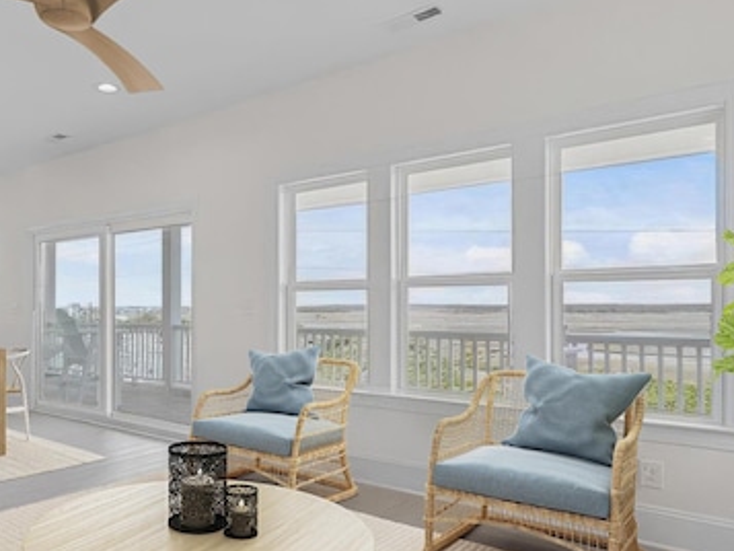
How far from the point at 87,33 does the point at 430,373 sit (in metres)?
2.77

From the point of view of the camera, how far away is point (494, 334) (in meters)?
3.89

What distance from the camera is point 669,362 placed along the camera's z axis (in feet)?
11.3

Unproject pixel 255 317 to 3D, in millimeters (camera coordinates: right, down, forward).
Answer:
(-852, 318, 4752)

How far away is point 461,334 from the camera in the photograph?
4.01 m

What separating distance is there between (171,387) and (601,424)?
13.9ft

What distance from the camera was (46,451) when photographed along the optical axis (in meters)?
4.66

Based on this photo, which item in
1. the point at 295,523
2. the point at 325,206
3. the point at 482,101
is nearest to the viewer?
the point at 295,523

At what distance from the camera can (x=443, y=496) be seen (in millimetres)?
2934

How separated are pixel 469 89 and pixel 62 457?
3.81m

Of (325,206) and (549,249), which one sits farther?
(325,206)

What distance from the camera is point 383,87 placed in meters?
4.19

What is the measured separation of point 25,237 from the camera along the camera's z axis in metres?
6.70

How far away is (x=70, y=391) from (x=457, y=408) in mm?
4512

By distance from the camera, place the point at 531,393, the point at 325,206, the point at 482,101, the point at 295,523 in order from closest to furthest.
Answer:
the point at 295,523 < the point at 531,393 < the point at 482,101 < the point at 325,206

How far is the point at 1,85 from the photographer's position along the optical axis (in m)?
4.27

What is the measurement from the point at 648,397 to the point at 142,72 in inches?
116

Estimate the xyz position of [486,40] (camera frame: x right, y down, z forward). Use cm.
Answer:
(66, -135, 380)

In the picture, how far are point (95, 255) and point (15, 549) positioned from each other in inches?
155

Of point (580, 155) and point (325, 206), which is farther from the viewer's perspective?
point (325, 206)

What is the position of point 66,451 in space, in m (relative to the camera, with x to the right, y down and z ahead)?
(-2.34, 1.37, 4.70)

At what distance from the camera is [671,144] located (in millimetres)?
3421
